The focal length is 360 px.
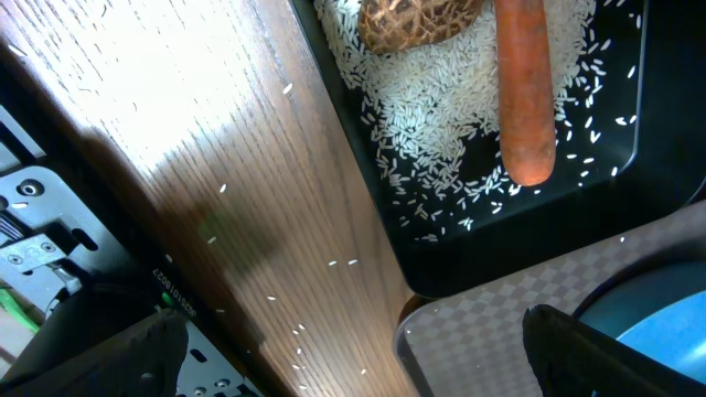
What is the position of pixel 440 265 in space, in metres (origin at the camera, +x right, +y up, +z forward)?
(0.058, -0.045, 0.244)

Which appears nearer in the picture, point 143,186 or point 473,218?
point 143,186

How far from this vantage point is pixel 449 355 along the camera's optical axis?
1.076ft

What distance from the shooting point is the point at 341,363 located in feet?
1.036

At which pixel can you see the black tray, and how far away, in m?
[618, 210], 0.234 m

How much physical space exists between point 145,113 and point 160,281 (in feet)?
0.322

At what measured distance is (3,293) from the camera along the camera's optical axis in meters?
0.186

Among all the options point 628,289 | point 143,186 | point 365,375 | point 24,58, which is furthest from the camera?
point 365,375

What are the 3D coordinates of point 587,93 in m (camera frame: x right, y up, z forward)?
(0.138, 0.063, 0.211)

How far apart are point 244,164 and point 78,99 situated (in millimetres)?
87

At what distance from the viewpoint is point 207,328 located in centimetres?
24.5

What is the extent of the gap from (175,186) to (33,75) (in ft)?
0.271

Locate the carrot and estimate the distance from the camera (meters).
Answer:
[524, 89], 0.178 meters

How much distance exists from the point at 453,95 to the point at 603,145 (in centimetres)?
11.4

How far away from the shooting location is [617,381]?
0.063 metres

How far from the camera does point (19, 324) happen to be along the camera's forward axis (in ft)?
0.638

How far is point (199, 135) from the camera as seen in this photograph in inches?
7.77

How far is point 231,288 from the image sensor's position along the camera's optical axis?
25.6 cm

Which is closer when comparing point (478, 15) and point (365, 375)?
point (478, 15)
